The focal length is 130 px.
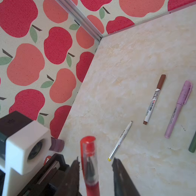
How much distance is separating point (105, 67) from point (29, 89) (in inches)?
14.84

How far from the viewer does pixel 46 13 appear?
60.2cm

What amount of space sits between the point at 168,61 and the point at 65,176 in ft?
1.310

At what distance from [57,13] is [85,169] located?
738mm

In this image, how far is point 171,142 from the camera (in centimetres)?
29.1

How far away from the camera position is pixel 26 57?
569 mm

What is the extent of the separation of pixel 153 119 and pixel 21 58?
583mm

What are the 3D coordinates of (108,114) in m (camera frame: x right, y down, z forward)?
(0.040, 0.054, 0.461)

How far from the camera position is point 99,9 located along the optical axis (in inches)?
23.83

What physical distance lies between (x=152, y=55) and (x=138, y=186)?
360 mm

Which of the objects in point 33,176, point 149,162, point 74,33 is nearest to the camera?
point 33,176

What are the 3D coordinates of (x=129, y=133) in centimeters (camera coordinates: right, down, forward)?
(9.2, 9.8, 37.4)

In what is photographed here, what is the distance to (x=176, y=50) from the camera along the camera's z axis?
0.368 metres

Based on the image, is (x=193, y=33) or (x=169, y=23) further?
(x=169, y=23)

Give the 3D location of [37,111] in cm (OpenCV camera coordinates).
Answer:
(-30.6, 6.3, 62.7)

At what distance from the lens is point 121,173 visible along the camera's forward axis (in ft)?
0.241

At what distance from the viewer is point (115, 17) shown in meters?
0.611

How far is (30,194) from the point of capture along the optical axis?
0.134 metres

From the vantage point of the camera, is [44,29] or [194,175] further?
[44,29]

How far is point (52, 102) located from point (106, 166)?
0.428 meters

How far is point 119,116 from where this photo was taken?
420mm

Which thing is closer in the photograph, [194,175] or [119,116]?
[194,175]

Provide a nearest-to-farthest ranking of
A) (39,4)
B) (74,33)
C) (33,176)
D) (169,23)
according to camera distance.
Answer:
(33,176)
(169,23)
(39,4)
(74,33)
